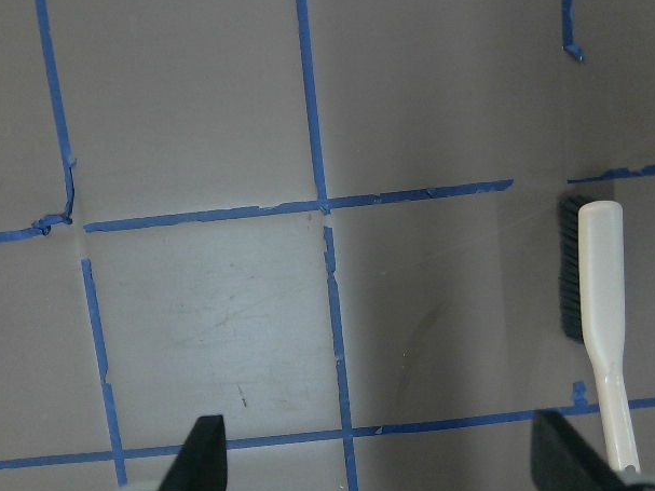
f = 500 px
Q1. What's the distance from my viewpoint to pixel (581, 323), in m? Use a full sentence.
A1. The camera sees pixel (581, 323) at a depth of 0.499 m.

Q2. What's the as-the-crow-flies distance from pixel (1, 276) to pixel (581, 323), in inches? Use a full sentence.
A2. Pixel (1, 276) and pixel (581, 323) sit about 22.9 in from each other.

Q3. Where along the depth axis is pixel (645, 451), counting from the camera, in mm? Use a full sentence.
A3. The distance from the camera to pixel (645, 451) is 516 mm.

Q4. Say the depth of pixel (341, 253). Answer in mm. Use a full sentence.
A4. The estimated depth of pixel (341, 253) from the camera is 494 mm.

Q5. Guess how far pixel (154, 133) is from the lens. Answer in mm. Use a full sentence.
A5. Pixel (154, 133) sits 481 mm from the camera.

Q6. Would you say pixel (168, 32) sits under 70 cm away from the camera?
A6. yes

